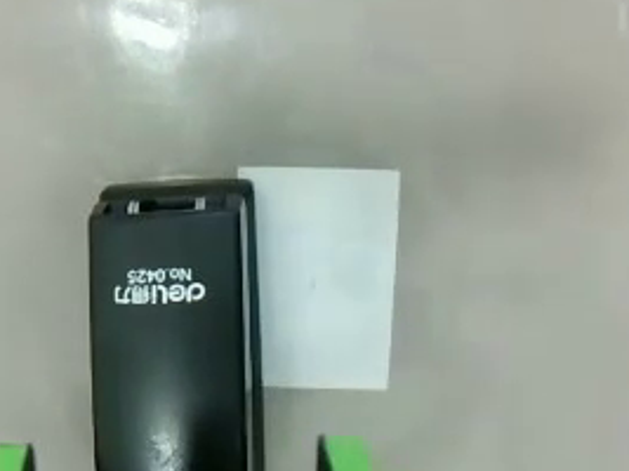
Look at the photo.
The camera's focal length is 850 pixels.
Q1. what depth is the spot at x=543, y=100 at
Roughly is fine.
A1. around 184 mm

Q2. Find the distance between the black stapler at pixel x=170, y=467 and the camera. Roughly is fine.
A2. around 147 mm

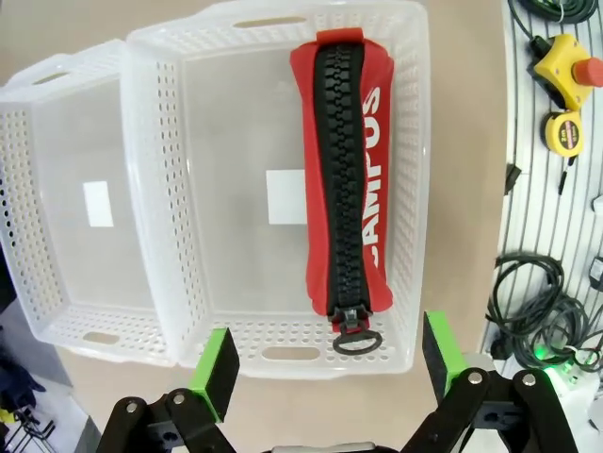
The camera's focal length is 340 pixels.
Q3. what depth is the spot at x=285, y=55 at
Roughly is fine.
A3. around 264 mm

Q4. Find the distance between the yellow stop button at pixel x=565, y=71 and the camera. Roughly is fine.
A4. around 301 mm

